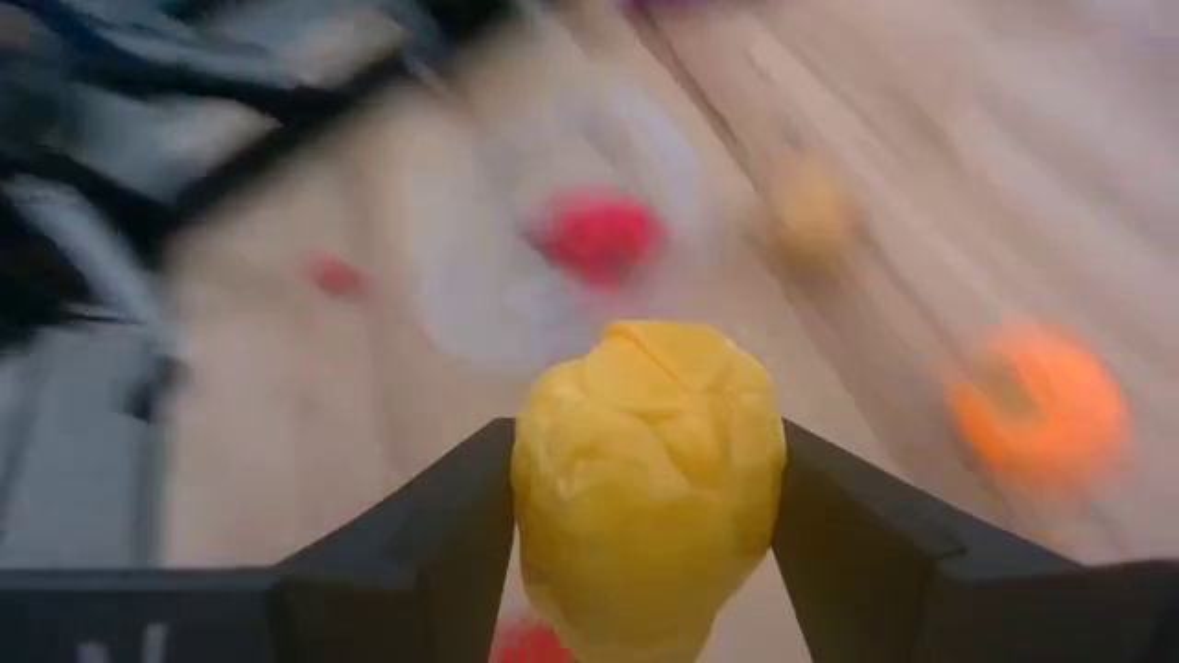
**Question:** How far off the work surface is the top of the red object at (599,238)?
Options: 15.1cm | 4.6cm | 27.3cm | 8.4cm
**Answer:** 4.6cm

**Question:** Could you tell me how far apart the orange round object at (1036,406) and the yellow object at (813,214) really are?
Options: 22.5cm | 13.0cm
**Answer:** 13.0cm

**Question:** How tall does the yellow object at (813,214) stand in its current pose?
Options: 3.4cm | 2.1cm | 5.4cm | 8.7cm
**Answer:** 3.4cm

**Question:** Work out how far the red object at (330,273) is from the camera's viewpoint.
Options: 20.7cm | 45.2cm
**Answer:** 45.2cm

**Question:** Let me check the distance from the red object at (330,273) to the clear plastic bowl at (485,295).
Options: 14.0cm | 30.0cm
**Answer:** 14.0cm

